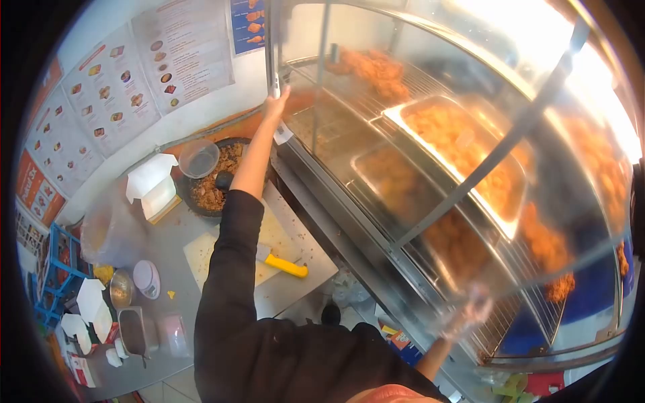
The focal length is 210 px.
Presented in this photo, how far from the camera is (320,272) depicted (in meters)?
0.633

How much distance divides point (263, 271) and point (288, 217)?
20.6cm

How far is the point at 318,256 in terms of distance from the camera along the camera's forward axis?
2.110 feet

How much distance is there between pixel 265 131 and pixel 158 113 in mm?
509

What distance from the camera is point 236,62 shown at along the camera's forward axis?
0.528 meters

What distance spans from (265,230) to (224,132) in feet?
1.511

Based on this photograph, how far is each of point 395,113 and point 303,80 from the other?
0.334 metres

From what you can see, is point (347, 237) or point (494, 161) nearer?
point (494, 161)

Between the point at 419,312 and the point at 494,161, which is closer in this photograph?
the point at 494,161

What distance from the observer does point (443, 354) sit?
1.026ft

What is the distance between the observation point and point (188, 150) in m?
0.667

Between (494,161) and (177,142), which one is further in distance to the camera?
(177,142)

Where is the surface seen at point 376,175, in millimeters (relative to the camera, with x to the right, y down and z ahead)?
(121, -95, 556)

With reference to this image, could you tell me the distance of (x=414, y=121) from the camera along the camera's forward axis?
376mm

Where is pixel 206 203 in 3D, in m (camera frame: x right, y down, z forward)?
(-0.444, -0.023, 0.630)

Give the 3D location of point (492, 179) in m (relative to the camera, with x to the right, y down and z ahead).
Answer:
(0.374, -0.071, 0.375)

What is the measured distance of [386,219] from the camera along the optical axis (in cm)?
54.2

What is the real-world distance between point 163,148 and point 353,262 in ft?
2.749

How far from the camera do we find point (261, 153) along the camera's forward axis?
1.245ft

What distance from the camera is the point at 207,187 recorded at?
2.167 feet

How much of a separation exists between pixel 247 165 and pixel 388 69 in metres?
0.458
